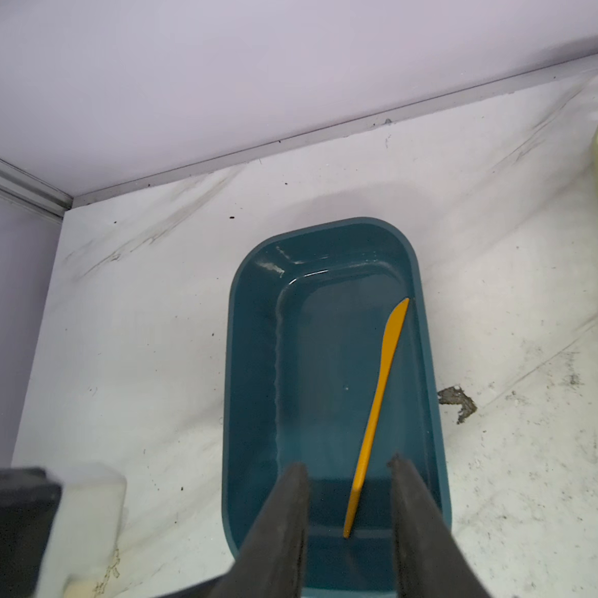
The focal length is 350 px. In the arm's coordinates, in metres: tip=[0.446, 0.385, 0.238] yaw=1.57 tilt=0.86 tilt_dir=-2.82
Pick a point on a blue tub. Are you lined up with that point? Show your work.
Blue tub: at (317, 289)
Spot straight below the gripper: (429, 432)
Error right in the picture ≈ -0.099 m
Error up in the picture ≈ 0.122 m
Picture right, in the arm's axes = (cos(yaw), sin(yaw)) = (cos(1.57), sin(1.57)) = (0.001, 1.000)
Picture up, in the arm's axes = (-sin(yaw), cos(yaw)) = (-1.000, 0.001)
Move = error right × picture right + error up × picture up = -0.099 × (0.001, 1.000) + 0.122 × (-1.000, 0.001) = (-0.122, -0.099) m
Target = tip + move = (0.446, 0.385) + (-0.122, -0.099) = (0.324, 0.286) m
Distance to move = √((-0.122)² + (-0.099)²) = 0.157 m
Lined up (within 0.02 m)? 0.157 ≥ 0.02, so no
